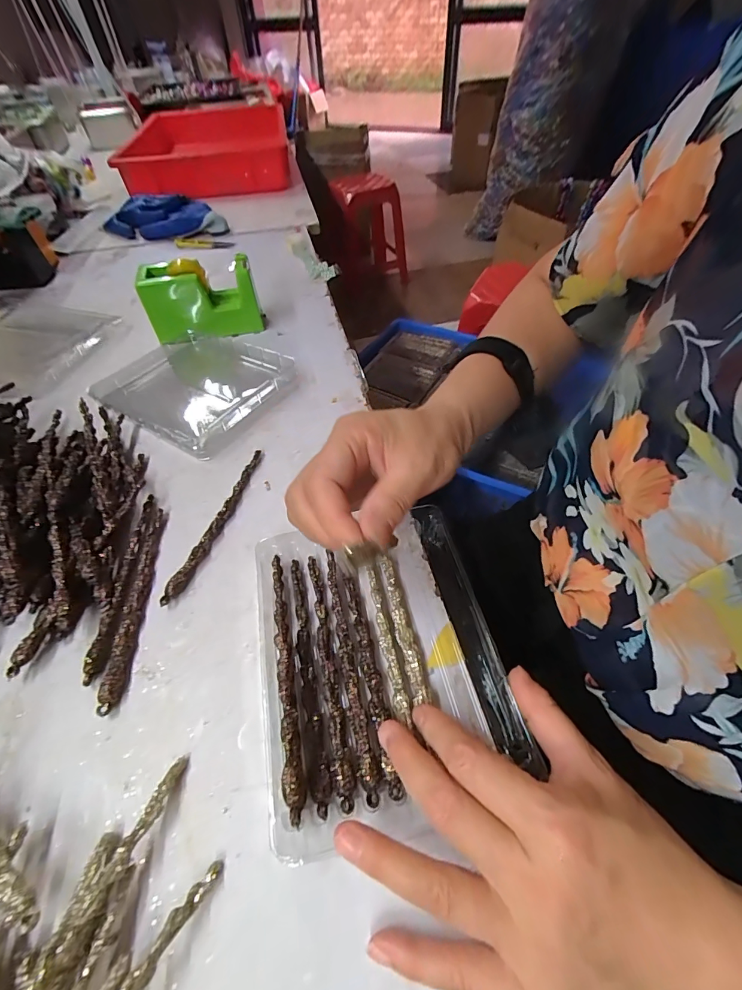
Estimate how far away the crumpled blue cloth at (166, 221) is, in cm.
74.6
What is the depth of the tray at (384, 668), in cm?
25.8
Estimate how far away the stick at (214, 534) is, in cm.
33.4
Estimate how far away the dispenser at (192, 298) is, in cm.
50.3
